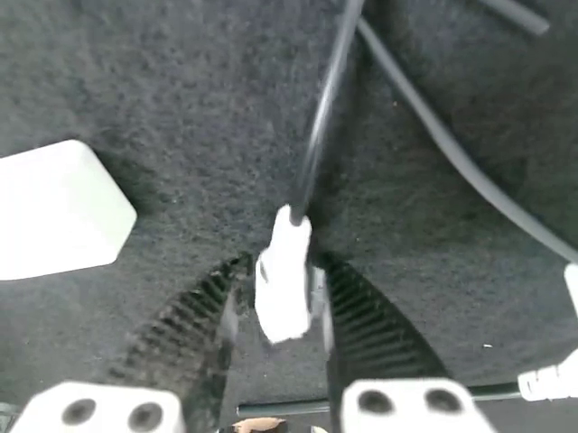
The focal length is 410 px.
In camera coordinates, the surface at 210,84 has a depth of 9.6 cm.
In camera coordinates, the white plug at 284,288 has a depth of 11.9 cm.
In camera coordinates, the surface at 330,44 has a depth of 8.8 cm.
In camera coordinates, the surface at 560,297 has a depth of 13.5 cm.
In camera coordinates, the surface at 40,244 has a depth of 11.1 cm.
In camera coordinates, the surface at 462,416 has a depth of 7.2 cm.
